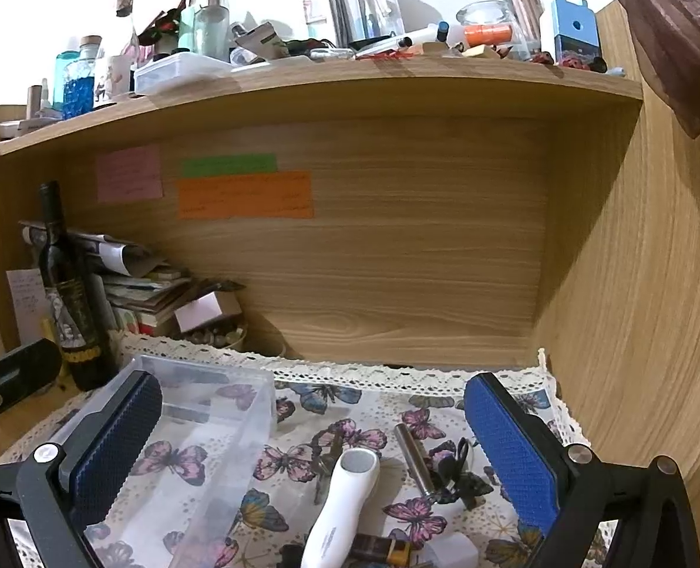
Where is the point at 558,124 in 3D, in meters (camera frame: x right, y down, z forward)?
(0.258, -0.189, 0.356)

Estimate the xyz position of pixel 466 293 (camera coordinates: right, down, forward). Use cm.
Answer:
(16.0, 1.4, 48.0)

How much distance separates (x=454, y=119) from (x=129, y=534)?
0.556 metres

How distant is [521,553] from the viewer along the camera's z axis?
0.205 metres

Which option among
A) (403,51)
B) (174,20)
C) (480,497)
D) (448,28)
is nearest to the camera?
(448,28)

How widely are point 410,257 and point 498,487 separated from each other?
0.995 ft

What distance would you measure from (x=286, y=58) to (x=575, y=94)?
22.8 centimetres

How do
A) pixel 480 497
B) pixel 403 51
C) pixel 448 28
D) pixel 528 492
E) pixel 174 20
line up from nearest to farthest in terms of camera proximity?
1. pixel 528 492
2. pixel 448 28
3. pixel 403 51
4. pixel 480 497
5. pixel 174 20

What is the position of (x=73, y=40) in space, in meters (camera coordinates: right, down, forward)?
(-0.386, -0.354, 0.315)

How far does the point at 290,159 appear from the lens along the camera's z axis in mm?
453

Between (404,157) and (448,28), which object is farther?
(404,157)

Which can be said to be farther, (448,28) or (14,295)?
(14,295)

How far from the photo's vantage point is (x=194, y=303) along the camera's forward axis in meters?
0.460

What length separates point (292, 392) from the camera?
415 millimetres

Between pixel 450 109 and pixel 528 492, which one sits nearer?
pixel 528 492

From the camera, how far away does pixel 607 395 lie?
0.835 feet

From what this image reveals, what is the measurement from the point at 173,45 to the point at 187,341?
40.7cm

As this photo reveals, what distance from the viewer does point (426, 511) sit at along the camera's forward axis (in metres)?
0.265

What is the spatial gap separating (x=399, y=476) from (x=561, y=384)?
0.696 ft

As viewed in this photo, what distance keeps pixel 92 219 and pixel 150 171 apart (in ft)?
0.545

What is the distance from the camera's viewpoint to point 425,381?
1.417ft

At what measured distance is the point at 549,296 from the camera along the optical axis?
0.417 m

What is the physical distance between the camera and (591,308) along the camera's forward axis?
1.000ft
